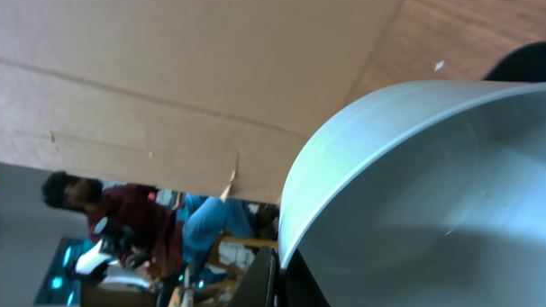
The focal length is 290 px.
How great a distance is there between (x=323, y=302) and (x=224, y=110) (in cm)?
34.5

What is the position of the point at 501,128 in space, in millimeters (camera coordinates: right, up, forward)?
(83, 9, 104)

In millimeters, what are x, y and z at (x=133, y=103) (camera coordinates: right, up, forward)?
(-169, 60, 359)

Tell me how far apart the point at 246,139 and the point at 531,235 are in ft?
1.124

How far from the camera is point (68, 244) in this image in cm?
367.7

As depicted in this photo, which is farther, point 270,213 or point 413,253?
point 270,213

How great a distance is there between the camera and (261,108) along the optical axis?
394 mm

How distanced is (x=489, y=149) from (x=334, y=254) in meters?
0.075

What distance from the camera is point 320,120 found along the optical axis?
0.422 metres

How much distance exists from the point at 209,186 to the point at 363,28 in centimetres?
31.0

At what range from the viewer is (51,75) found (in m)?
0.327

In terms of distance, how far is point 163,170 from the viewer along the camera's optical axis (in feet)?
1.387

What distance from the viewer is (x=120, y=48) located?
0.321 meters

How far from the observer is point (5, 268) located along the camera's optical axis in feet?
10.858

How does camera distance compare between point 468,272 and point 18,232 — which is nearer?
point 468,272

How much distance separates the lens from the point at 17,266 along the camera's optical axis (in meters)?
3.365

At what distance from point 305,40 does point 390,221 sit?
273mm

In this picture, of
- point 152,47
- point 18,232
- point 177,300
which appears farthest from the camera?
point 18,232

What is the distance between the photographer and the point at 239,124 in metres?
0.402

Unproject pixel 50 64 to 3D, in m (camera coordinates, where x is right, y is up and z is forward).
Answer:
(-0.241, 0.097, 0.320)

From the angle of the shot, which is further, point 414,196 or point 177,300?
point 177,300

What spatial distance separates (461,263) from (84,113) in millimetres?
400

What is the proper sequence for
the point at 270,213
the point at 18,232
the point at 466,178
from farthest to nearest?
the point at 18,232 > the point at 270,213 > the point at 466,178
